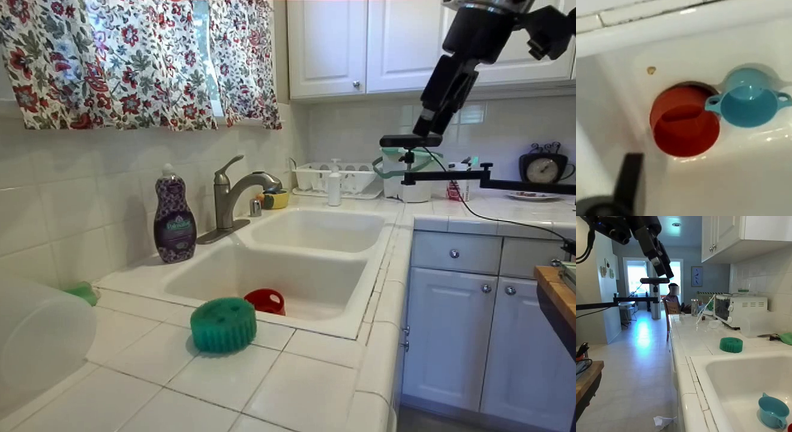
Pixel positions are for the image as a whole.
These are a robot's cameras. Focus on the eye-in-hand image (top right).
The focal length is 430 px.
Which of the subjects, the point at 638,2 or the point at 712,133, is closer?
the point at 638,2

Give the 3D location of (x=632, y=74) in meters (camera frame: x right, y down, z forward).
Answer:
(-0.090, -0.058, 0.754)

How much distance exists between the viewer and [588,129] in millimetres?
651

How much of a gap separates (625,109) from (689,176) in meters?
0.193

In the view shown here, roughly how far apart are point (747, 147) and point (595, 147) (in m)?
0.325

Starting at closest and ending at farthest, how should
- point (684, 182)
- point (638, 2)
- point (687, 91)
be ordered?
point (638, 2) → point (687, 91) → point (684, 182)

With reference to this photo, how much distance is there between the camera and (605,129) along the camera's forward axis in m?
0.713

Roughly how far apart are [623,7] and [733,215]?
0.458 m

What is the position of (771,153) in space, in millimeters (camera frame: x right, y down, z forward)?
(168, 87, 833)

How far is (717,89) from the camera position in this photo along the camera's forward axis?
2.539 ft

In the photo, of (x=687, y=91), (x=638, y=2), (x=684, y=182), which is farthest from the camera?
(x=684, y=182)

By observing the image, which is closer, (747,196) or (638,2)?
(638,2)

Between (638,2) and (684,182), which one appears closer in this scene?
(638,2)

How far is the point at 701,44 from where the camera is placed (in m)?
0.708

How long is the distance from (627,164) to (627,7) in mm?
330

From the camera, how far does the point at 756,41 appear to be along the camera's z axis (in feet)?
2.293

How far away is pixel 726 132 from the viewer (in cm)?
84.6

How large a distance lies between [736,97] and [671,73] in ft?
0.397

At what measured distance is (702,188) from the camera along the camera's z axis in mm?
829

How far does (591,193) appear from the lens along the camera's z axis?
0.713 meters

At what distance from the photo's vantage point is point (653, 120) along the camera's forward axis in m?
0.760

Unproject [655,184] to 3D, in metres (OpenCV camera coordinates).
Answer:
(-0.057, 0.154, 0.860)

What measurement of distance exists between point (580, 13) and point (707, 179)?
1.577 ft
